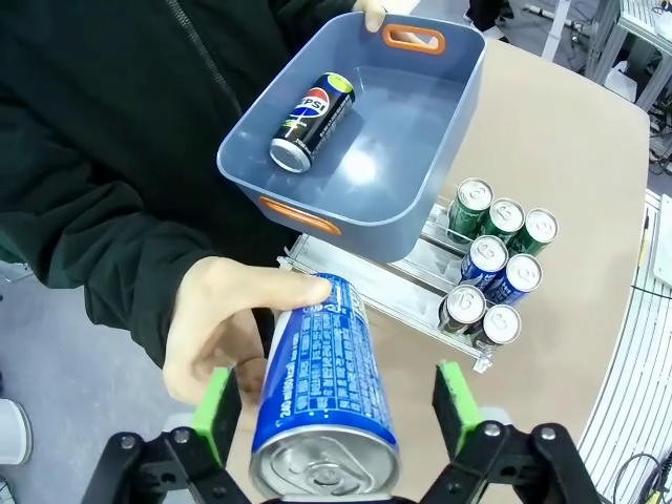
Operator: For a 0.08 m opening, is the black can at column 312, row 122 narrow enough? Answer yes or no.
Robot: Yes.
Operator: Give the depth of the black can at column 312, row 122 relative to the camera. Report lengths in m. Tell me briefly.
Robot: 0.380 m from the camera.
Operator: How far back from the lens is the blue-and-white beverage can at column 320, row 393 in m? Tell me briefly.
Robot: Somewhere near 0.116 m.
